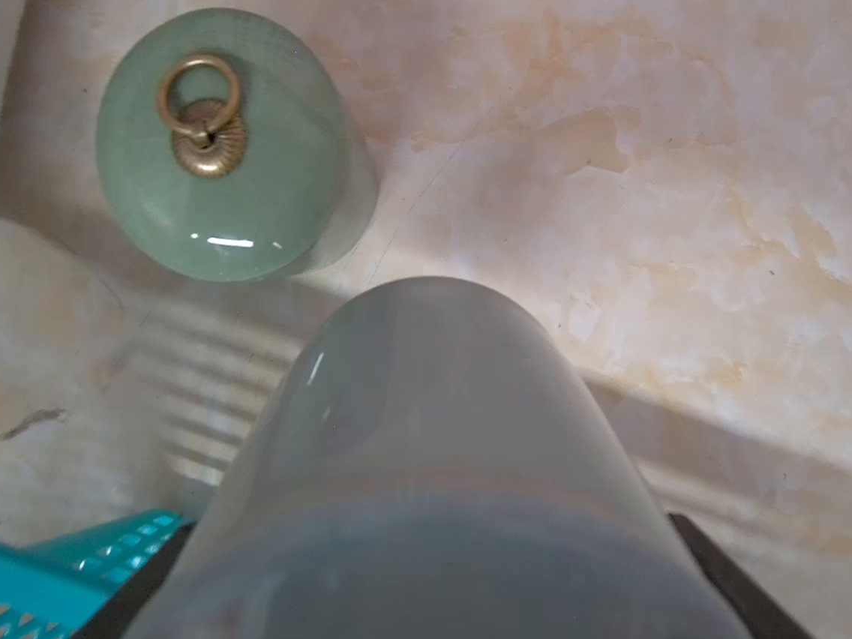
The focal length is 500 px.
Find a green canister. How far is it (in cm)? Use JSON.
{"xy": [235, 169], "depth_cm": 15.1}
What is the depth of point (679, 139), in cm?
24.1
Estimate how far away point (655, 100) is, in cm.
24.1
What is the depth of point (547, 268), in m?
0.242
